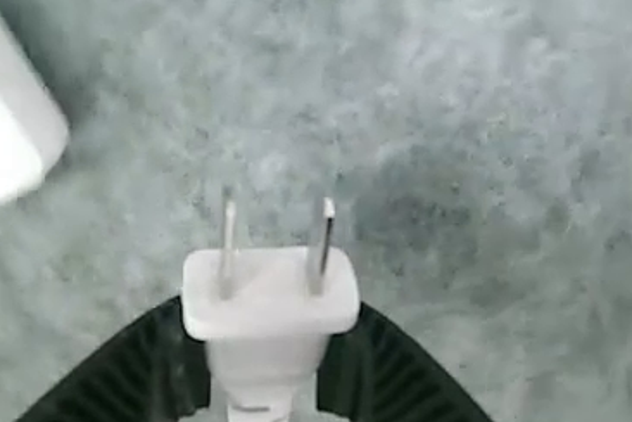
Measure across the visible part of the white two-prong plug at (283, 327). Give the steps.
Real size ≈ 2.5 cm
Endpoints: (185, 327), (351, 327)
Size in the image = 351 - 185 = 166 px
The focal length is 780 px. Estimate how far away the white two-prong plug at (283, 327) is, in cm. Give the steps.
Distance = focal length * real size / size in the image = 780 * 2.5 / 166 = 11.7 cm
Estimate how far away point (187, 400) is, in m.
0.116
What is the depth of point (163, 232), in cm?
15.6
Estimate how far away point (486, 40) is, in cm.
13.9
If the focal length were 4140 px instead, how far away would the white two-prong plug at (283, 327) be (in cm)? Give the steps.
Distance = focal length * real size / size in the image = 4140 * 2.5 / 166 = 62.3 cm
